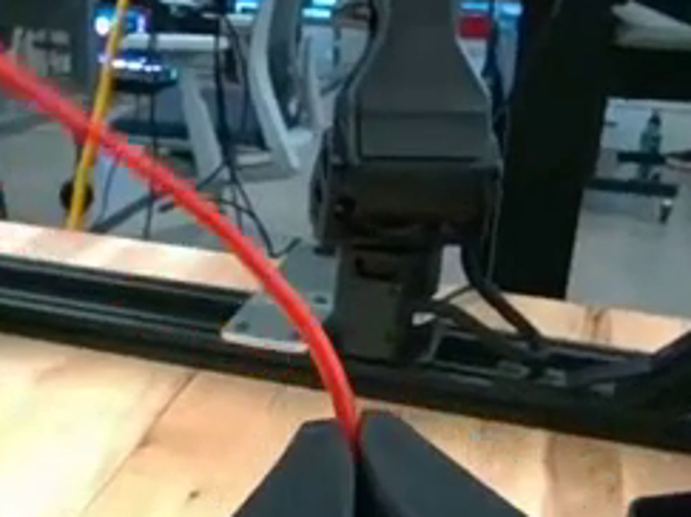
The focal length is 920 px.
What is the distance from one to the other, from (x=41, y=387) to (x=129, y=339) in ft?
0.21

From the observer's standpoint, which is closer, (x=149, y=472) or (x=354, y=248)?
(x=149, y=472)

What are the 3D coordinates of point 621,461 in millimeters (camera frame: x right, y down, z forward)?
(133, 99, 456)

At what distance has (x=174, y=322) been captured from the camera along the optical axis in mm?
534

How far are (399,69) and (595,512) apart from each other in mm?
222

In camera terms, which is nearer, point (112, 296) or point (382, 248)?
point (382, 248)

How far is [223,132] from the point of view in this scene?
2241 mm

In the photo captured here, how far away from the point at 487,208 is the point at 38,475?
0.824 ft

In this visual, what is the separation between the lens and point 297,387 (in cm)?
49.9

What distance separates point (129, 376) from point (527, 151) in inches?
19.83

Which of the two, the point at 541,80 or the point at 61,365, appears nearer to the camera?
the point at 61,365

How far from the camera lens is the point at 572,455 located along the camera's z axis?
1.502ft

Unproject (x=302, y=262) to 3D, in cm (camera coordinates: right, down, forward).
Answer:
(-2.9, 0.3, 60.1)

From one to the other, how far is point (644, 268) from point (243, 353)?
261.1 cm

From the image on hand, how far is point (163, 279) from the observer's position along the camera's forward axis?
582mm

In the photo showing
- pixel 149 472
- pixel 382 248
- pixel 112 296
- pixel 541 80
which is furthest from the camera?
pixel 541 80

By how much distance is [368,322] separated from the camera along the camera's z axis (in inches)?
19.41

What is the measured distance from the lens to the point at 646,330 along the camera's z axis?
61.1cm

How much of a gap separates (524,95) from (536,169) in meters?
0.07

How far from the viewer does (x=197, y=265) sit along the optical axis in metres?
0.65

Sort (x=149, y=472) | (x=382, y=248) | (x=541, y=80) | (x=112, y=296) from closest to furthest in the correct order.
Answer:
(x=149, y=472), (x=382, y=248), (x=112, y=296), (x=541, y=80)

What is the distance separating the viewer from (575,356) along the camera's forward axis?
51.7cm

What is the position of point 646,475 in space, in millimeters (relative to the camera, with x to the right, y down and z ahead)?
(142, 104, 446)
